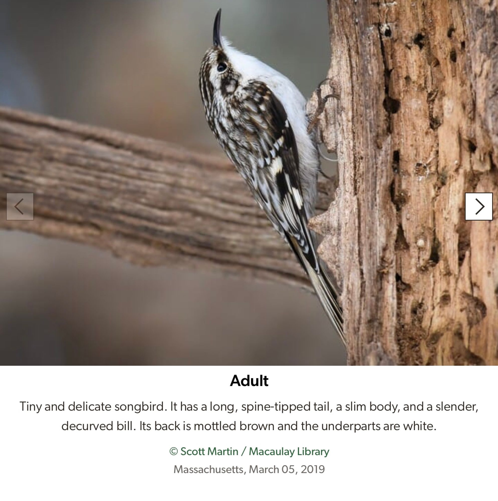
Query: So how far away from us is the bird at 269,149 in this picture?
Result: 0.333 meters
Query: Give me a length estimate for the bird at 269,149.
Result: 0.125 meters
